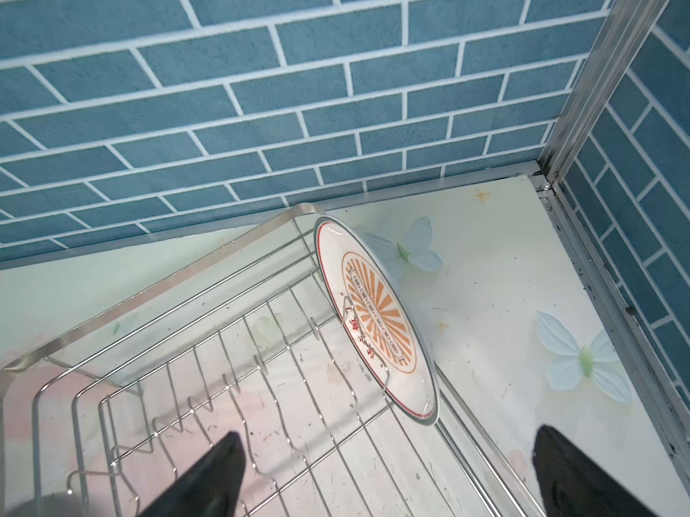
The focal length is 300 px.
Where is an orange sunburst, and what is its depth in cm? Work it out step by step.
Position in the image: (376, 317)
Endpoints: (346, 253), (406, 373)
Span in pixels = sqrt((406 - 346)^2 + (373 - 253)^2) = 134 px
Real span ≈ 10.9 cm
Distance = focal length * real span / span in pixels = 300 * 10.9 / 134 = 24.4 cm
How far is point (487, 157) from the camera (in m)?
0.47
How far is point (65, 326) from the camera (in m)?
0.38
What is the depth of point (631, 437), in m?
0.30
